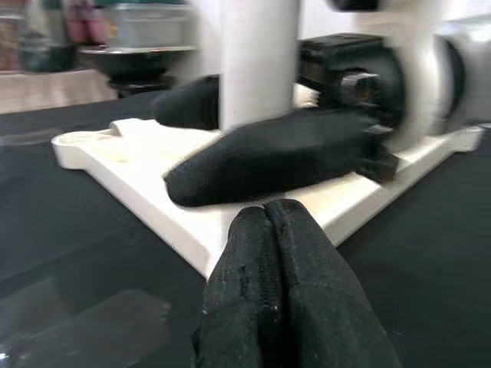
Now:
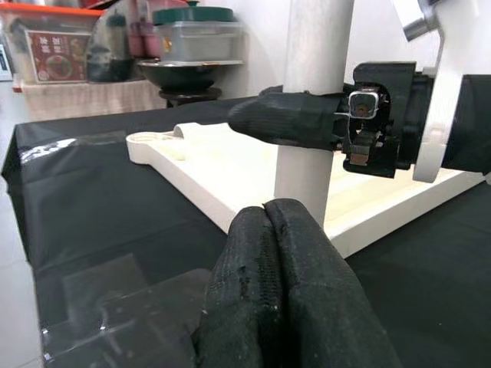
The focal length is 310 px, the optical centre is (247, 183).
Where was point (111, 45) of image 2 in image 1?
[48, 31]
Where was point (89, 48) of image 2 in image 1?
[21, 34]
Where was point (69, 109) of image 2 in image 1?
[3, 103]
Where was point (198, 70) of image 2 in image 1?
[147, 57]
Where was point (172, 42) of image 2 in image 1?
[118, 27]
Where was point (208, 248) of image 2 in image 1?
[144, 263]
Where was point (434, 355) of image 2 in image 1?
out of view
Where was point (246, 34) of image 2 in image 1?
[197, 17]
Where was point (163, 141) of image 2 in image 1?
[99, 141]
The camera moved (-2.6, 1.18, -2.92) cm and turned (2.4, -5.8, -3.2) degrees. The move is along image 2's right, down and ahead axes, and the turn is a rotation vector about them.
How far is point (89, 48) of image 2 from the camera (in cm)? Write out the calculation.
Match in image 1: (21, 34)
Lens distortion: small
Corrected for the turn = (21, 34) rotated by (-2.4, 5.8, 3.2) degrees = (77, 48)
Parallax in x = 77 - 89 = -12 px
Pixels from centre = 77 - 247 = -170 px
Depth = (focal length * move right - pixels from centre * move ahead) / parallax = (310 * (-2.6) - (-170) * (-2.92)) / (-12) = (-806 - 496.4) / (-12) = -1302.4 / (-12) = 108.5 cm
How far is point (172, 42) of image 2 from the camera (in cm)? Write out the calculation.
Match in image 1: (118, 27)
Lens distortion: small
Corrected for the turn = (118, 27) rotated by (-2.4, 5.8, 3.2) degrees = (164, 42)
Parallax in x = 164 - 172 = -8 px, too small to triangulate
Depth: about 103.1 cm
